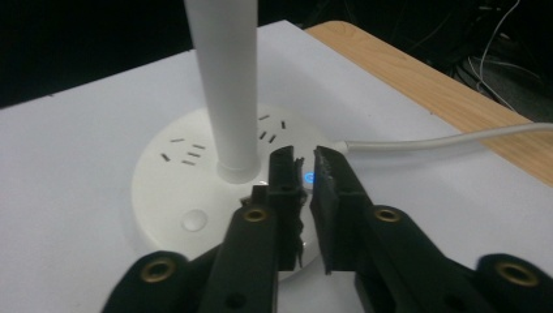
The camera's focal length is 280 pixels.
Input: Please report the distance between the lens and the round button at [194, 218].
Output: Around 0.135 metres
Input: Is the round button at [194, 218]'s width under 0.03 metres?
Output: Yes
